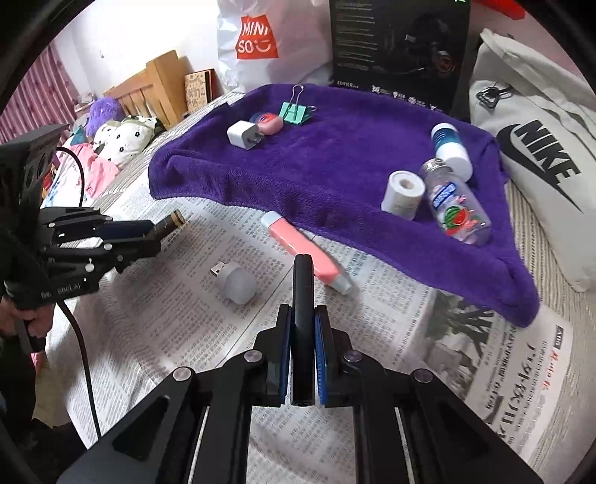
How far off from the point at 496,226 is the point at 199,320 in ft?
0.787

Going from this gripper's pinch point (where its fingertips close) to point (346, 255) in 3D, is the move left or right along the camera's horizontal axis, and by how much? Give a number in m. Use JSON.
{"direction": "right", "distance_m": 0.031}

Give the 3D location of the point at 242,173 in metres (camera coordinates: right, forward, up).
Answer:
(-0.048, 0.170, 0.063)

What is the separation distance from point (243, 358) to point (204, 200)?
18.2cm

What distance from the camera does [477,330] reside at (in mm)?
123

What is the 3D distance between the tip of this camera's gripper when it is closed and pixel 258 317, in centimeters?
3.7

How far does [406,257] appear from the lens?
0.143m

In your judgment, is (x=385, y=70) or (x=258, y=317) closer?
(x=258, y=317)

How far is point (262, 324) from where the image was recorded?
0.145m

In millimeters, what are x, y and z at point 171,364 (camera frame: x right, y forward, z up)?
(-93, 129, -78)

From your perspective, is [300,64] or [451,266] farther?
[300,64]

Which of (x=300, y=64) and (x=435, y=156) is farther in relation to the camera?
(x=300, y=64)

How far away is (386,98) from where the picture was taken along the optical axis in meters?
0.231

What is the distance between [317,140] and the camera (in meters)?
0.236

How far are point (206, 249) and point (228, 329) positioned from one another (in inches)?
2.88

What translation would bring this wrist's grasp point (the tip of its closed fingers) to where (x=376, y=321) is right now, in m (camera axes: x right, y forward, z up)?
(0.047, 0.010, -0.008)

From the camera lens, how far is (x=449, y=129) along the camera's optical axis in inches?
7.32

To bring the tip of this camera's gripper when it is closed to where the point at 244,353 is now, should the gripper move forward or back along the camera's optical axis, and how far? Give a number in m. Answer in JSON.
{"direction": "back", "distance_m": 0.051}

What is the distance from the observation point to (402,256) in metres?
0.145

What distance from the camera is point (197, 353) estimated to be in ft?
0.444

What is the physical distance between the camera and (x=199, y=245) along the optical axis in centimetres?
18.4

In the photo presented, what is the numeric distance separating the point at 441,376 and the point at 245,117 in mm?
345

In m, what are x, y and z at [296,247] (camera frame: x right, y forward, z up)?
(-0.004, 0.159, 0.004)

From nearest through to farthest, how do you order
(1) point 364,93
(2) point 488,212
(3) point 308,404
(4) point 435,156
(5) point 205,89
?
(3) point 308,404, (2) point 488,212, (4) point 435,156, (1) point 364,93, (5) point 205,89

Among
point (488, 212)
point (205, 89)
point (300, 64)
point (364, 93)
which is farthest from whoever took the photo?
point (205, 89)

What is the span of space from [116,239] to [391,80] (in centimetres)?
40.3

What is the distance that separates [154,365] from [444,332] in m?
0.207
